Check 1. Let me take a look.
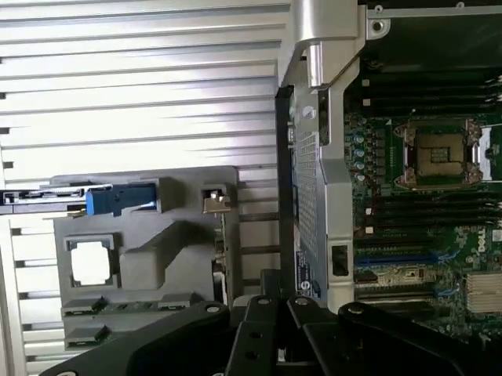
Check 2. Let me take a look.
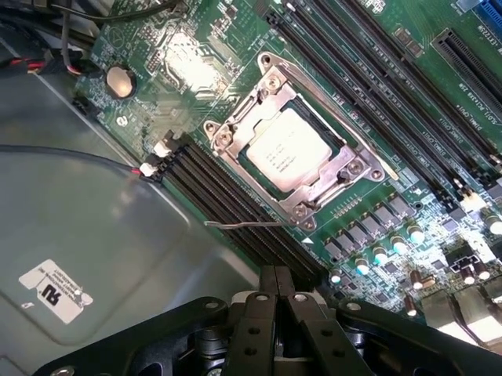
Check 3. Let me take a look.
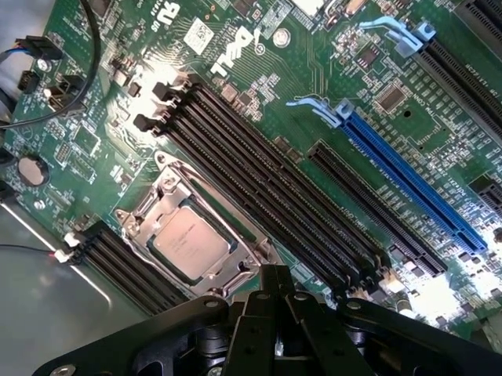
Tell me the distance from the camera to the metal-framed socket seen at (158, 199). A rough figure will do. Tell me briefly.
19 centimetres or so.

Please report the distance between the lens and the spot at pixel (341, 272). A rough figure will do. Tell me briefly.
Roughly 17 centimetres from the viewpoint.

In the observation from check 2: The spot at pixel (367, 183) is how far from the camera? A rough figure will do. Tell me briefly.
Approximately 19 centimetres.

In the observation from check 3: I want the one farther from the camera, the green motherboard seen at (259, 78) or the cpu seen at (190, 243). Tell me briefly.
Looks like the cpu.

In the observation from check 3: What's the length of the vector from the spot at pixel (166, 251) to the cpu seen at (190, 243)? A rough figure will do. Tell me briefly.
Looks like 2 centimetres.

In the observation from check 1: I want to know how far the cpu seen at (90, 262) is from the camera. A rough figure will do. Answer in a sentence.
I'd say 34 centimetres.

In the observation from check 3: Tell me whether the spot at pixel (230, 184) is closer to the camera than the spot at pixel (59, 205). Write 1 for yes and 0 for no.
1

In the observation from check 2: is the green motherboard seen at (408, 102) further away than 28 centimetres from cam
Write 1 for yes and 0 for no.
0

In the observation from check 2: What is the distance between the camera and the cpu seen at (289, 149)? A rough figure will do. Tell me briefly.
Maybe 19 centimetres.

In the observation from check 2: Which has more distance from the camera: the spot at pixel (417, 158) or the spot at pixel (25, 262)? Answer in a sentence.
The spot at pixel (417, 158) lies farther out.

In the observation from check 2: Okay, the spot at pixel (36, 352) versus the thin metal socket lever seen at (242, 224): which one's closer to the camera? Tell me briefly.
The spot at pixel (36, 352).

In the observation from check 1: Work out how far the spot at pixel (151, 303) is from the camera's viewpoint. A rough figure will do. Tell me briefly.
About 35 centimetres from the camera.

